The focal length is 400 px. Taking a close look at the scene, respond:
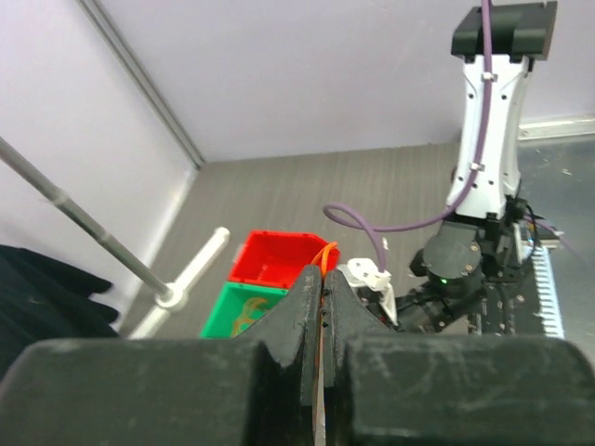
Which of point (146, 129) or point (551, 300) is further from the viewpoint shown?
point (146, 129)

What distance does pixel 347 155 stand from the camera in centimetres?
98.6

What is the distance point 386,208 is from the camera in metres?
0.84

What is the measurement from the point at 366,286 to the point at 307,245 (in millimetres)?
388

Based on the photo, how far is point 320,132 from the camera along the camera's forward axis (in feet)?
3.30

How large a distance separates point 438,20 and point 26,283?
2.637ft

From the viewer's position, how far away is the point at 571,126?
0.81 m

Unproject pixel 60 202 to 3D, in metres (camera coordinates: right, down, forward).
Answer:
(-0.331, -0.029, 0.585)

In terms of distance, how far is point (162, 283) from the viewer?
81.5 cm

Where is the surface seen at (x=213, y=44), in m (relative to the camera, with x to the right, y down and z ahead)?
(-0.180, -0.387, 0.882)

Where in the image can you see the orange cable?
(323,261)

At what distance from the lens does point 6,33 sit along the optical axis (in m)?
0.73

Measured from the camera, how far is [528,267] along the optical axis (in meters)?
0.65

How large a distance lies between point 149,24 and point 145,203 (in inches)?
15.77

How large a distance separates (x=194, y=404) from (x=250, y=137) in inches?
42.19

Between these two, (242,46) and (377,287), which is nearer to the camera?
(377,287)

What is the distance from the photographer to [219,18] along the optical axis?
834mm

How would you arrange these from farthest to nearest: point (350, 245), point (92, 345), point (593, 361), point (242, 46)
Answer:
point (242, 46) > point (350, 245) > point (593, 361) > point (92, 345)
